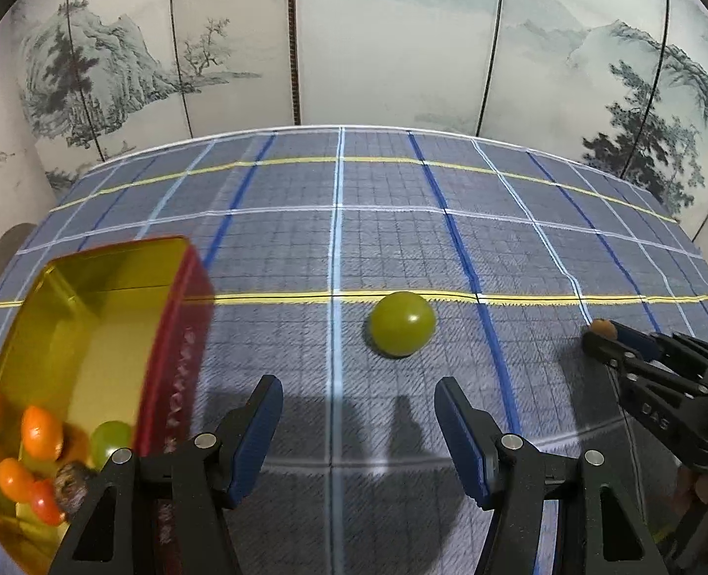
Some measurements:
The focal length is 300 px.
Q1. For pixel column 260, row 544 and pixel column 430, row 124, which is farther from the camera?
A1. Pixel column 430, row 124.

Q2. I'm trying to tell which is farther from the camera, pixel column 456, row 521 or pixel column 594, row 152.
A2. Pixel column 594, row 152.

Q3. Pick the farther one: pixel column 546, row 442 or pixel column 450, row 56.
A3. Pixel column 450, row 56.

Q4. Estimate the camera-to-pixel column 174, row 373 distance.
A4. ~13.3 centimeters.

